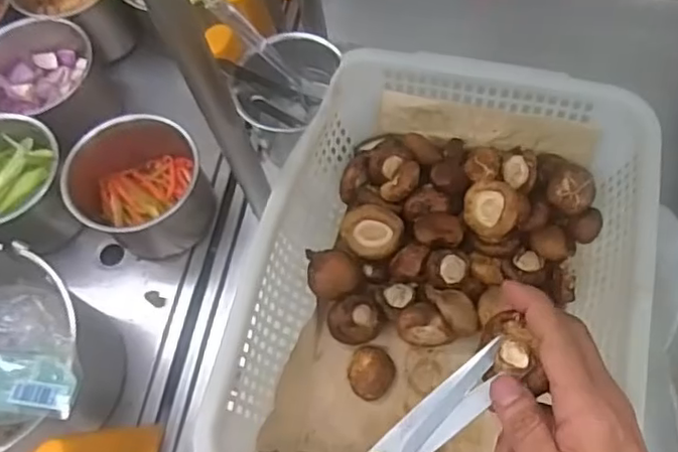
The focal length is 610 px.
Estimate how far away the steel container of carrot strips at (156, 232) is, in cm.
60.8
